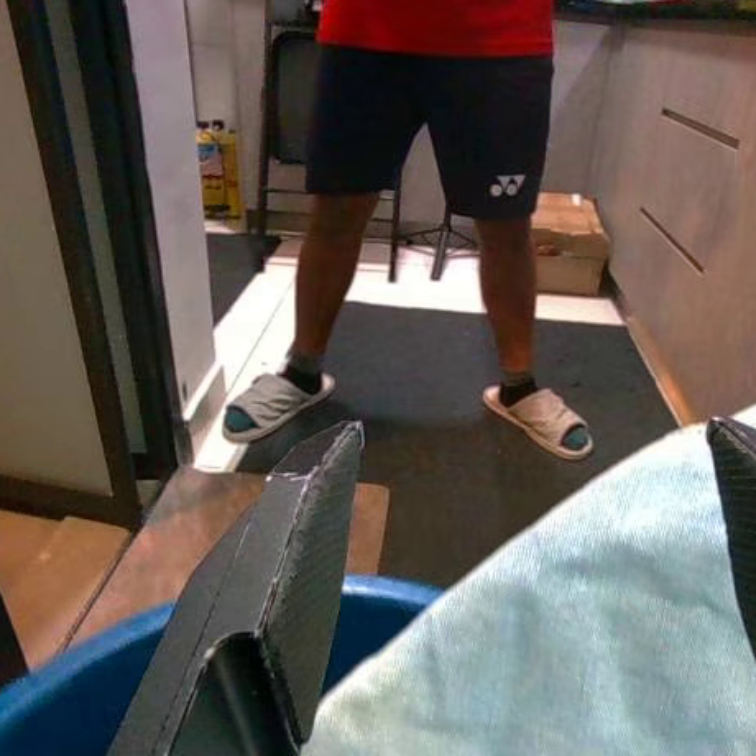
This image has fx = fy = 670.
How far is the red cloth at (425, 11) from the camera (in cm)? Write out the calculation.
Physical size ≈ 34.9 cm
Endpoints: (324, 11), (551, 11)
Size in the image = 551 - 324 = 227 px
Depth = focal length · physical size / size in the image = 670 · 34.9 / 227 = 103.0 cm
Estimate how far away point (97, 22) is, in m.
0.832
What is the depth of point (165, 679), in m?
0.066
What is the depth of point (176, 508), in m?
1.087
